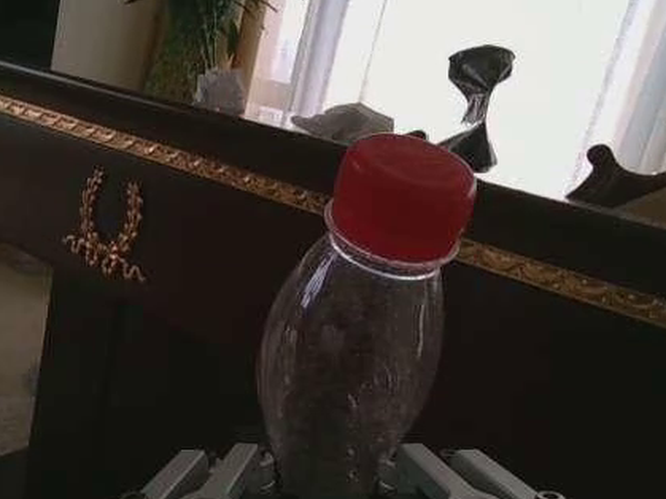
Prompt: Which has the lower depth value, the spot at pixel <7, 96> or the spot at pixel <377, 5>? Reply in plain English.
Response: The spot at pixel <7, 96> is closer.

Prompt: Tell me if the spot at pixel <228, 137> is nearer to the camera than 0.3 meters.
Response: no

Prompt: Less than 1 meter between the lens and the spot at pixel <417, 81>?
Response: no

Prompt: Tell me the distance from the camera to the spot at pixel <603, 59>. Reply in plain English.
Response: About 2.40 meters.

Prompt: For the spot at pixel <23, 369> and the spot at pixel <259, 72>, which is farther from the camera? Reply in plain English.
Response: The spot at pixel <259, 72> is further.

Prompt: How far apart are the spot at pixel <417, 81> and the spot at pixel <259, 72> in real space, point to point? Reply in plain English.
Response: approx 0.81 meters

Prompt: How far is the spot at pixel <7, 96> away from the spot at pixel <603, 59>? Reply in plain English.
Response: It comes to 2.34 meters.

